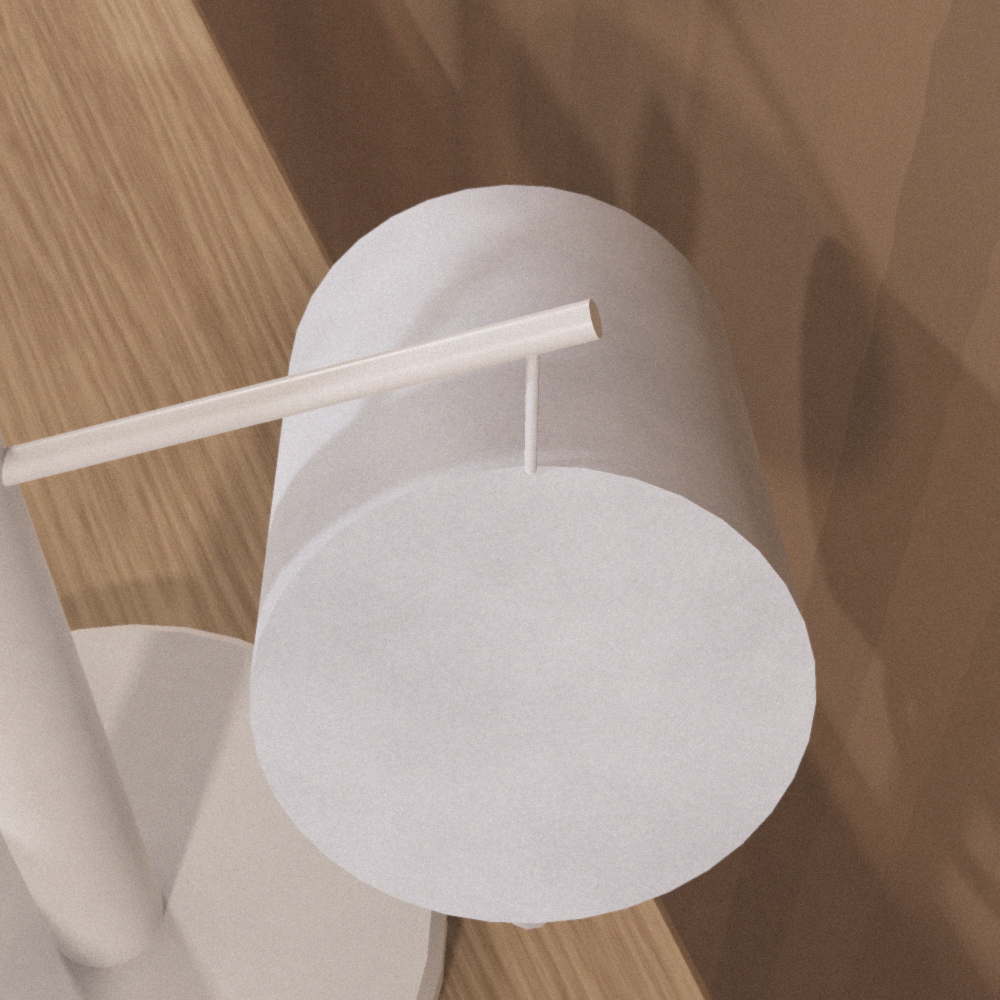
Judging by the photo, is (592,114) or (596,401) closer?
(596,401)

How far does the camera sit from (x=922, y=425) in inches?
16.16

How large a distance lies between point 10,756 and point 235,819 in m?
0.10

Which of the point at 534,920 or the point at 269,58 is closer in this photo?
the point at 534,920

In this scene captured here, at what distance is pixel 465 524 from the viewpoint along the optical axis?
302 mm

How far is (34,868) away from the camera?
385mm

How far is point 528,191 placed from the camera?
38.4 cm

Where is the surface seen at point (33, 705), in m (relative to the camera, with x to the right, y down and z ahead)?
(-0.075, 0.033, 0.334)

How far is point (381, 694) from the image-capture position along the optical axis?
12.49 inches

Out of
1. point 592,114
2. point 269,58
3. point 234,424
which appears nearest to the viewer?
point 234,424

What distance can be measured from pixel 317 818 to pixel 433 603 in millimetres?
45

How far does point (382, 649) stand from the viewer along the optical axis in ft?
1.03

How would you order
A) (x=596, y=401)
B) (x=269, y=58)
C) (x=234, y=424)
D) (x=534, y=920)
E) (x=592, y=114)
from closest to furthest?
(x=234, y=424)
(x=596, y=401)
(x=534, y=920)
(x=592, y=114)
(x=269, y=58)

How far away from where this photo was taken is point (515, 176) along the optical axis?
2.006 feet

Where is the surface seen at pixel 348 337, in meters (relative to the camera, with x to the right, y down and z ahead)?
(-0.026, -0.028, 0.357)

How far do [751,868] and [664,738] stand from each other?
0.32 metres

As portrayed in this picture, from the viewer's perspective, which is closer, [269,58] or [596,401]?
[596,401]

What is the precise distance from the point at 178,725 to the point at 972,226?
20.3cm

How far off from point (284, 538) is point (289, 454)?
0.100ft

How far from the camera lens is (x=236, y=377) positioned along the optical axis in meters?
0.52

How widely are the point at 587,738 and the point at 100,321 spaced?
0.26 meters

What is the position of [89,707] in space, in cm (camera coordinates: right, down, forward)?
(-7.0, 3.5, 35.4)

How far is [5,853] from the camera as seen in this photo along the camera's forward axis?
43.8 cm
